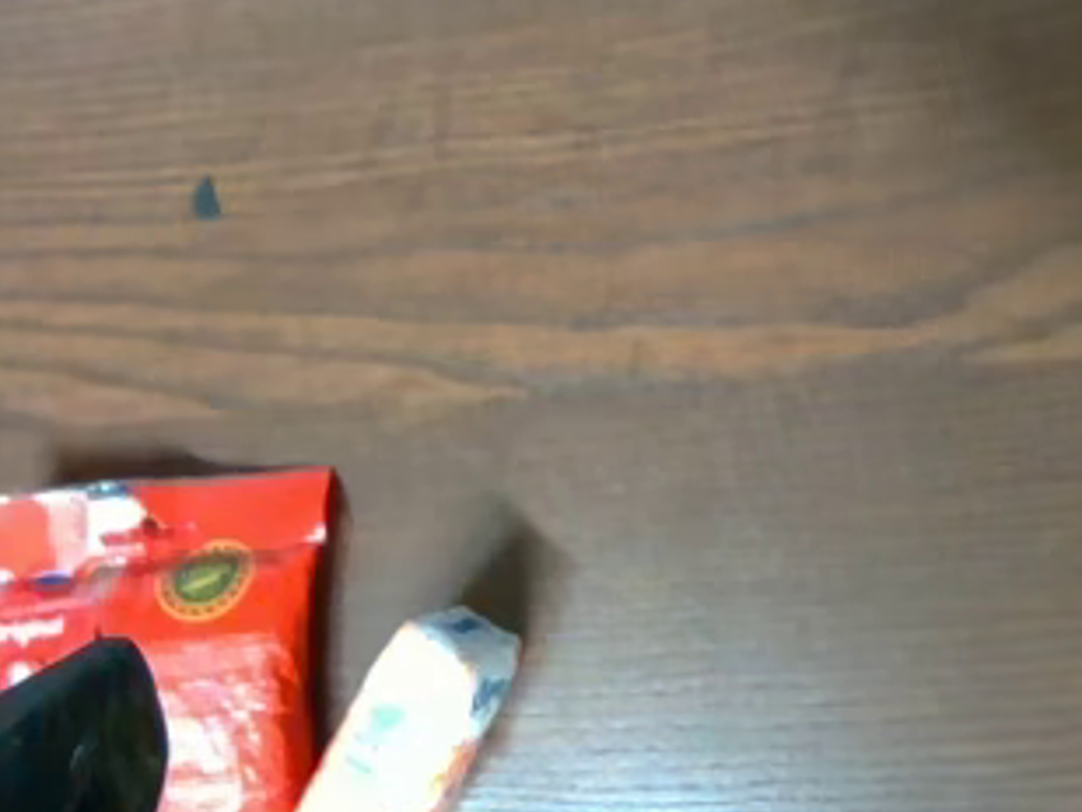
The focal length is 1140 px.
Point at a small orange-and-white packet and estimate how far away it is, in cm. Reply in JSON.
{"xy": [421, 712], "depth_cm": 30.3}
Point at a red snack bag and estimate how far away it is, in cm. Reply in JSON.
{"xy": [159, 561], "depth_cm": 35.2}
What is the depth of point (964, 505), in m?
0.339
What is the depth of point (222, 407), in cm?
38.2
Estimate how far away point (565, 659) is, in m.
0.349
